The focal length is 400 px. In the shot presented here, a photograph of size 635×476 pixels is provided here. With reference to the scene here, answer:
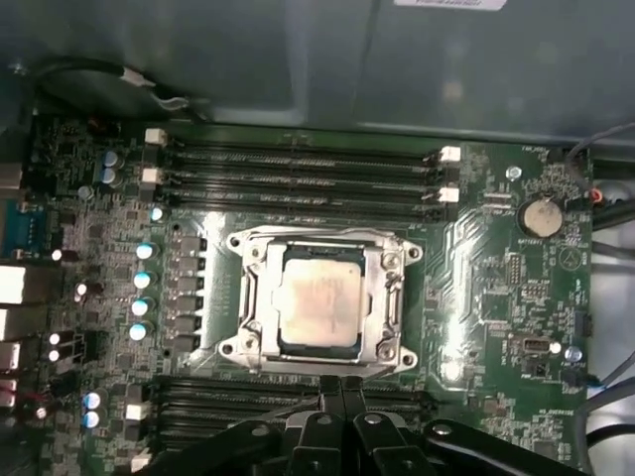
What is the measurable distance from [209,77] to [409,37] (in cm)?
8.7

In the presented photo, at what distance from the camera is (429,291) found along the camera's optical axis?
0.207 meters

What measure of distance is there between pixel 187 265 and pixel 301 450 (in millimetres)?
131

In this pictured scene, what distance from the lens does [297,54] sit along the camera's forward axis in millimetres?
141

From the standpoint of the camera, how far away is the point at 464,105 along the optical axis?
0.175 m

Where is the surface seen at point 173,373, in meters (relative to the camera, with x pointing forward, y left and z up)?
(0.203, 0.074, -0.068)

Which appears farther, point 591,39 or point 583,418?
point 583,418

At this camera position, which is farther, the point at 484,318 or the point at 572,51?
the point at 484,318

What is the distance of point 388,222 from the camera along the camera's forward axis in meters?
0.208

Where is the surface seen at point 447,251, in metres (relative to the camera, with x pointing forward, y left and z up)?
(0.208, -0.070, -0.005)

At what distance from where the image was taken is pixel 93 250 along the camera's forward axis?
8.13 inches

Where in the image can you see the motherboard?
(496, 298)

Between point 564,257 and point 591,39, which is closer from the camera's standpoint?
point 591,39

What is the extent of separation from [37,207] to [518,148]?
25.8cm

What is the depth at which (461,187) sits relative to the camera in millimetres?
210

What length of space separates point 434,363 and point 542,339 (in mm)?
54

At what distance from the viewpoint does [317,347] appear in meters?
0.202

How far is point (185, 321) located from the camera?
200mm
